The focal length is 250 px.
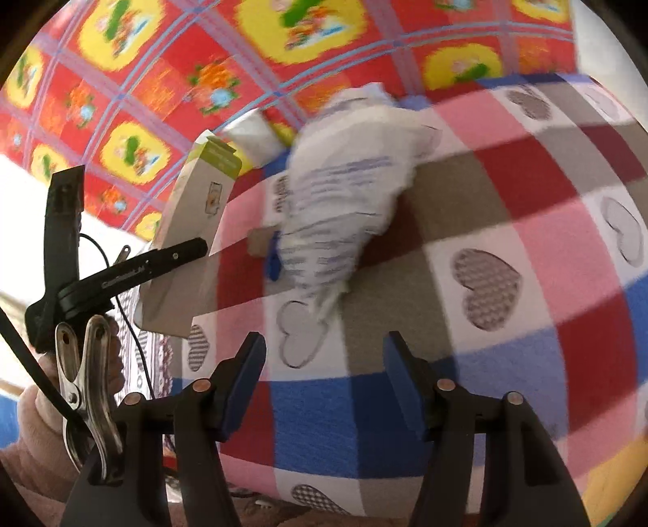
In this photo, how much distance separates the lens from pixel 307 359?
0.582 ft

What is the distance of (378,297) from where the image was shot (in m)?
0.168

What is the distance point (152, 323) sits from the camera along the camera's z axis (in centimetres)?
15.7

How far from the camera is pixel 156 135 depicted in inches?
8.97

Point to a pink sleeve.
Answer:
[37,414]

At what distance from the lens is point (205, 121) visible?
0.231m

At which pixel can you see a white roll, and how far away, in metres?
(253,136), 0.254 metres

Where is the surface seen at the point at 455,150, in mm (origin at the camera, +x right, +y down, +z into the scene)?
(111, -102, 168)

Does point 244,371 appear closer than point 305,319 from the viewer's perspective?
Yes

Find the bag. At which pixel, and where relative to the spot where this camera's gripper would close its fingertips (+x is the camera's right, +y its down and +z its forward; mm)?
[344, 203], offset (11, -74, 3)

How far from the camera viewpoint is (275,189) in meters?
0.269

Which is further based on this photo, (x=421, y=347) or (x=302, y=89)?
(x=302, y=89)

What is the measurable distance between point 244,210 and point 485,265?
25.9 cm

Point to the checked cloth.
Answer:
[506, 195]

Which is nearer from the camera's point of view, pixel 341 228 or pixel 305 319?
pixel 341 228

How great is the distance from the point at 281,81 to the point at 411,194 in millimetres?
182

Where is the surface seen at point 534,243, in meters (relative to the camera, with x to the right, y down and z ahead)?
(0.140, -0.019, 0.118)

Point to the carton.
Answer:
[195,215]

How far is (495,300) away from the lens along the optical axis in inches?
4.89

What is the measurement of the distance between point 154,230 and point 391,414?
0.490 metres

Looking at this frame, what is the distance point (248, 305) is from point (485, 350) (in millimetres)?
199

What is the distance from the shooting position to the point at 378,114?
112 millimetres
